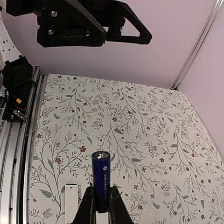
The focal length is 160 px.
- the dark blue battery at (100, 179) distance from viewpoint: 8.4 cm
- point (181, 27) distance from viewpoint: 62.5 cm
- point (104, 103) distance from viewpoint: 58.0 cm
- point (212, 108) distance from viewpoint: 64.1 cm
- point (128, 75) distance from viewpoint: 77.3 cm
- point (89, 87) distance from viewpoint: 62.4 cm
